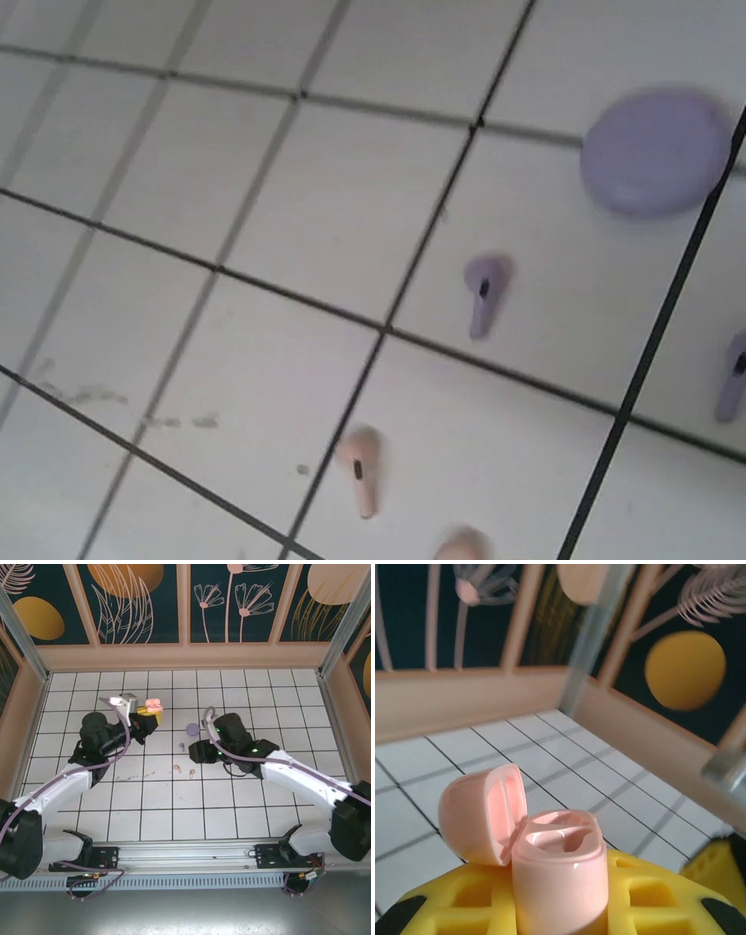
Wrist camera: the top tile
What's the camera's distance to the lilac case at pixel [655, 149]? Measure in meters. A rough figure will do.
0.22 m
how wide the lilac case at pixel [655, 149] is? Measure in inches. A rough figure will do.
2 in
